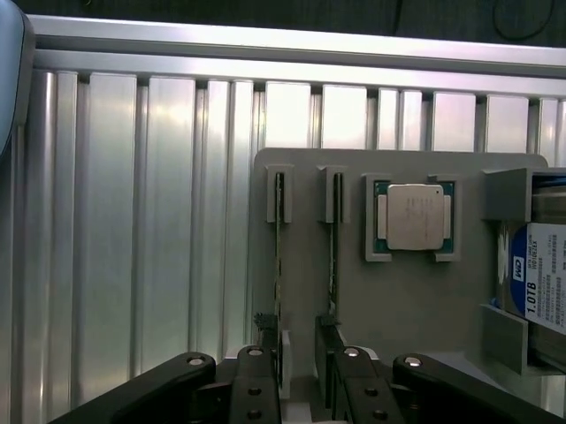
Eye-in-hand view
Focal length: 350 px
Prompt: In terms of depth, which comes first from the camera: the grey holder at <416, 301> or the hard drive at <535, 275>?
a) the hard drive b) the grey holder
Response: a

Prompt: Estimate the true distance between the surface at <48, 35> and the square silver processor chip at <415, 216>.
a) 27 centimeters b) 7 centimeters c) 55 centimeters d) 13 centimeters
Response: a

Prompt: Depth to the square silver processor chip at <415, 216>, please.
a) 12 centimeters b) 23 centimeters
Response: b

